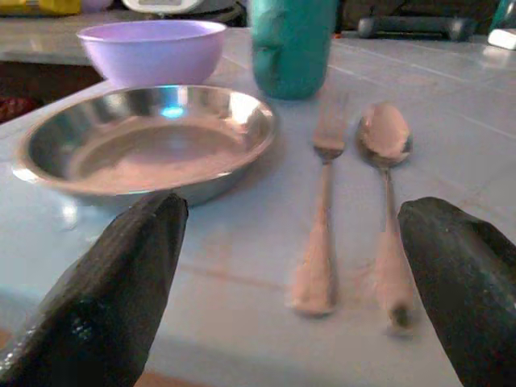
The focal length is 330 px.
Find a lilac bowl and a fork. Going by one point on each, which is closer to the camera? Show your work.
Lilac bowl: at (153, 52), depth ≈ 27.6 cm
Fork: at (312, 297), depth ≈ 13.1 cm
Depths: 13.1 < 27.6
Closer: fork
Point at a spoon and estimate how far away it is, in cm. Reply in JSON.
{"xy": [384, 137], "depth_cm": 23.6}
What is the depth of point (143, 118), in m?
0.26
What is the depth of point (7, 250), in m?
0.15
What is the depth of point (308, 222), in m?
0.17
